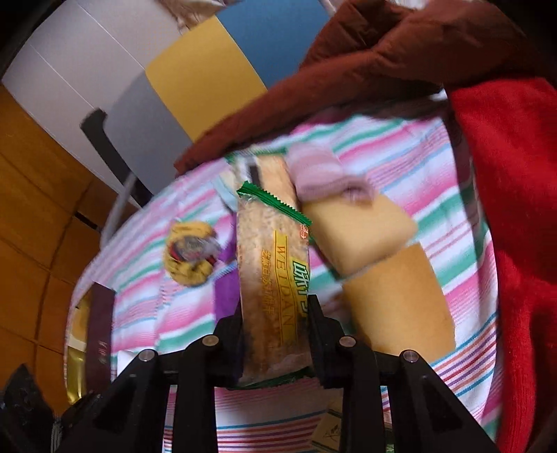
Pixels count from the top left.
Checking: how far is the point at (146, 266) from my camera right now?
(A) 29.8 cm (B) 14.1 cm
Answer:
(A) 29.8 cm
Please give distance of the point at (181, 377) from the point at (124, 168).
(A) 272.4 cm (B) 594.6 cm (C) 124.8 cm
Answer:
(C) 124.8 cm
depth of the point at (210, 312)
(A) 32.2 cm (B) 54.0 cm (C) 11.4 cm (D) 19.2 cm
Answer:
(D) 19.2 cm
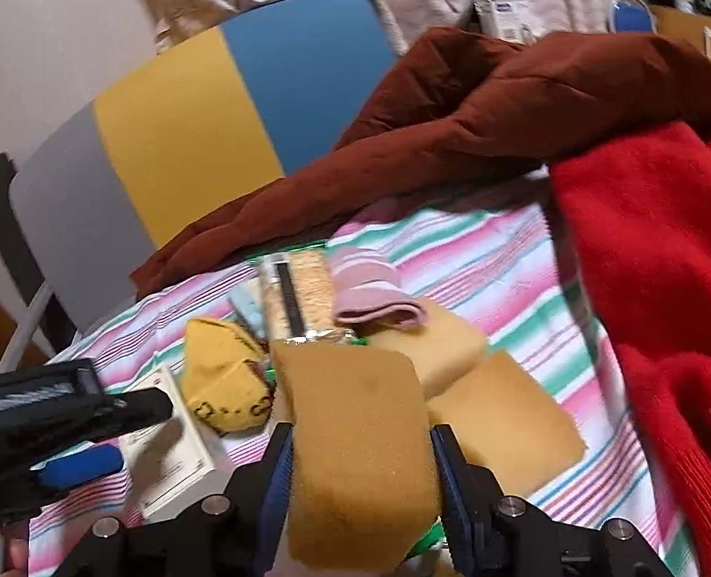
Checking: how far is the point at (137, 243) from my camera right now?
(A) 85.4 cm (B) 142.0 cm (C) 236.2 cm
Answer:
(A) 85.4 cm
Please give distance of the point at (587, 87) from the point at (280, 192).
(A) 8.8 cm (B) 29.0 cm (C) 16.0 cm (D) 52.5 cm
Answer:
(B) 29.0 cm
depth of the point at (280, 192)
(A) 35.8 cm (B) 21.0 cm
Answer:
(A) 35.8 cm
